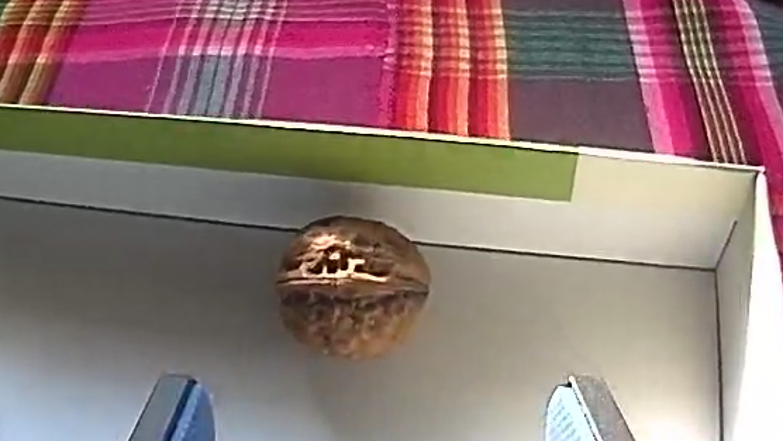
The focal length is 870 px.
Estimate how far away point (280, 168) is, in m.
0.183
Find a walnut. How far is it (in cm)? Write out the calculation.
Position in the image: (352, 305)
Edges: (275, 287), (430, 287)
Span in the image = 430 - 275 = 155 px
Physical span: about 3.0 cm
Depth = focal length * physical span / span in the image = 870 * 3.0 / 155 = 16.8 cm
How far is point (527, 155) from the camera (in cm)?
16.6
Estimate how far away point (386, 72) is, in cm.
23.4
